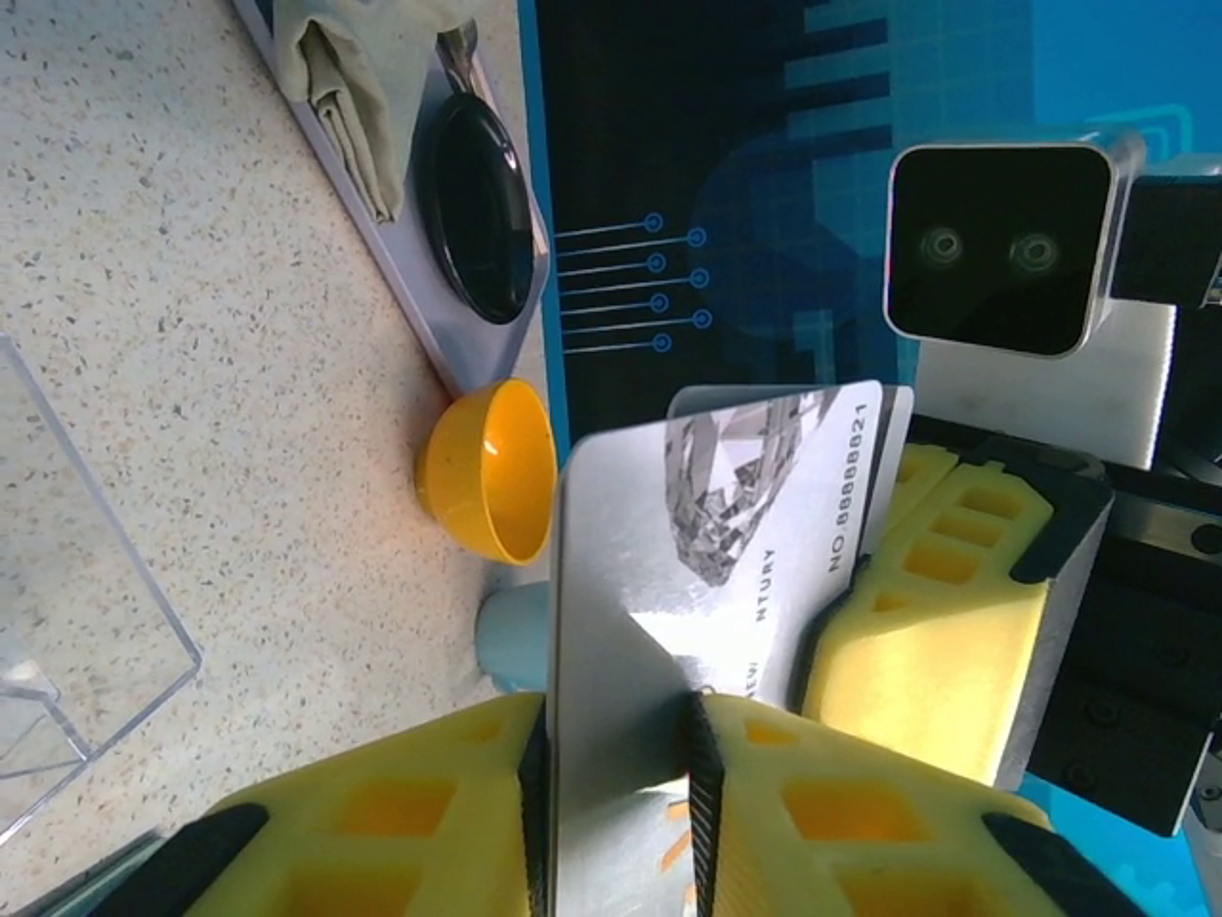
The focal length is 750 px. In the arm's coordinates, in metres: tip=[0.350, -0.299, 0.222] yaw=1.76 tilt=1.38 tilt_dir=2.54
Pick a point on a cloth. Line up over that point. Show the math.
Cloth: pixel (354, 58)
Going straight down, the gripper lands at: (621, 730)
Gap right in the image ≈ 0.123 m (measured parallel to the ground, though from here the point appears left of the landing spot)
Gap up in the image ≈ 0.265 m
Image right, in the arm's axes = (cos(yaw), sin(yaw)) = (cos(1.76), sin(1.76)) = (-0.188, 0.982)
Image up, in the arm's axes = (-sin(yaw), cos(yaw)) = (-0.982, -0.188)
Move = gap right × image right + gap up × image up = 0.123 × (-0.188, 0.982) + 0.265 × (-0.982, -0.188) = (-0.283, 0.071) m
Goal = tip + move = (0.350, -0.299) + (-0.283, 0.071) = (0.067, -0.228) m
Distance to move = √((-0.283)² + 0.071²) = 0.292 m
Lined up before moving (within 0.02 m)? 0.292 ≥ 0.02, so no
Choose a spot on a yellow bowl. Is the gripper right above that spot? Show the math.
Yellow bowl: pixel (482, 482)
Going straight down, the gripper lands at: (621, 730)
Gap right in the image ≈ 0.255 m (measured parallel to the ground, though from here the point appears left of the landing spot)
Gap up in the image ≈ 0.105 m
Image right, in the arm's axes = (cos(yaw), sin(yaw)) = (cos(1.76), sin(1.76)) = (-0.188, 0.982)
Image up, in the arm's axes = (-sin(yaw), cos(yaw)) = (-0.982, -0.188)
Move = gap right × image right + gap up × image up = 0.255 × (-0.188, 0.982) + 0.105 × (-0.982, -0.188) = (-0.151, 0.231) m
Goal = tip + move = (0.350, -0.299) + (-0.151, 0.231) = (0.199, -0.068) m
Distance to move = √((-0.151)² + 0.231²) = 0.276 m
Lined up (within 0.02 m)? 0.276 ≥ 0.02, so no
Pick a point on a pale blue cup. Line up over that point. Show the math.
Pale blue cup: pixel (516, 616)
Going straight down, the gripper lands at: (621, 730)
Gap right in the image ≈ 0.373 m (measured parallel to the ground, though from here the point appears left of the landing spot)
Gap up in the image ≈ 0.045 m
Image right, in the arm's axes = (cos(yaw), sin(yaw)) = (cos(1.76), sin(1.76)) = (-0.188, 0.982)
Image up, in the arm's axes = (-sin(yaw), cos(yaw)) = (-0.982, -0.188)
Move = gap right × image right + gap up × image up = 0.373 × (-0.188, 0.982) + 0.045 × (-0.982, -0.188) = (-0.114, 0.358) m
Goal = tip + move = (0.350, -0.299) + (-0.114, 0.358) = (0.236, 0.059) m
Distance to move = √((-0.114)² + 0.358²) = 0.376 m
Lined up before moving (within 0.02 m)? 0.376 ≥ 0.02, so no
